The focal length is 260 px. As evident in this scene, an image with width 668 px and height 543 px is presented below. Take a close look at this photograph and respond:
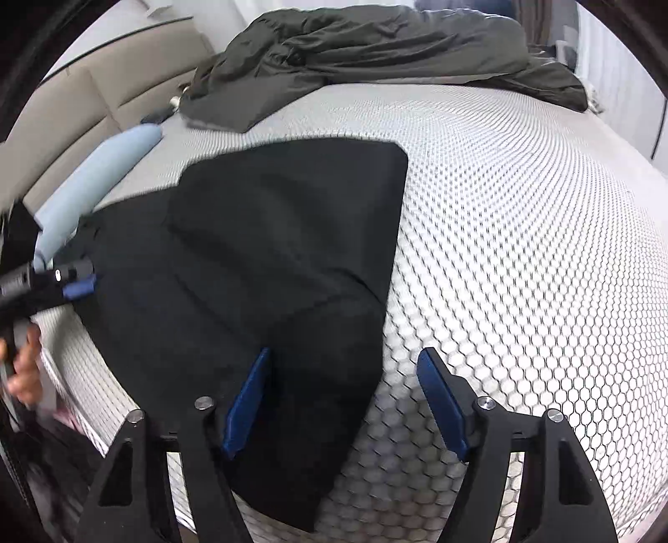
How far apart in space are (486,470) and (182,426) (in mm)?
84

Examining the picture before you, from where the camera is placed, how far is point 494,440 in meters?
0.05

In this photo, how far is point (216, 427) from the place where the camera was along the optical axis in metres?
0.06

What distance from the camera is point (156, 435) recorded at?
5.3 centimetres

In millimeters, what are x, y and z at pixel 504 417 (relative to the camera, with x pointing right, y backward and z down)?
(50, -62, 41)

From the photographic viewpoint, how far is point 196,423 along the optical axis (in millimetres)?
60

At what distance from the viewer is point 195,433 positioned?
0.06 metres

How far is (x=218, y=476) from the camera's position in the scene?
4.3cm

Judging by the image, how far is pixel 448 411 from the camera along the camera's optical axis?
77mm

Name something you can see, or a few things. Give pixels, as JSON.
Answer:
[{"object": "honeycomb mattress", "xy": [522, 251]}]

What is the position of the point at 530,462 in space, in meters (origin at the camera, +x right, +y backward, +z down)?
(0.058, -0.049, 0.055)

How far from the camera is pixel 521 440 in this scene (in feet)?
0.18
